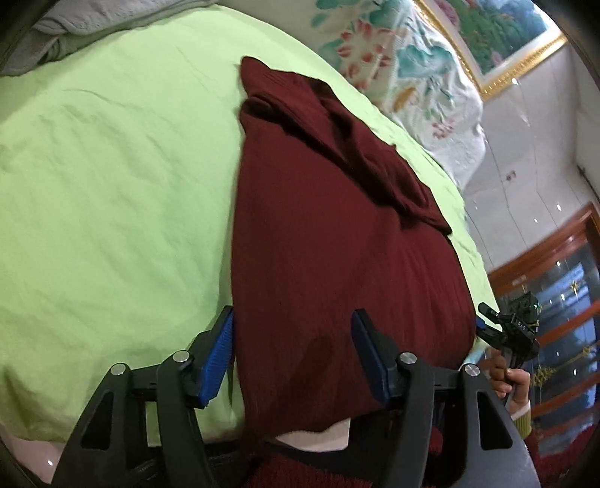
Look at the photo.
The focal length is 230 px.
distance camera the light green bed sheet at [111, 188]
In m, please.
0.101 metres

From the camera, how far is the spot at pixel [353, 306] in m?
0.172 metres

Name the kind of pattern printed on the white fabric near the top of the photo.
Floral pattern

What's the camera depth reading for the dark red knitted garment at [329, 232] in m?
0.194 metres

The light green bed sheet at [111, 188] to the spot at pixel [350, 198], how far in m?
0.222 metres

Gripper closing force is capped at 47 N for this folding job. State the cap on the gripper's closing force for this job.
The closing force is capped at 47 N.

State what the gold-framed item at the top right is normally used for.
It is normally used to decorate a wall.

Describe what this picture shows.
A dark red garment lies on a light green sheet, held at its near edge by black grippers with blue pads, with a floral fabric and a gold-framed picture behind.

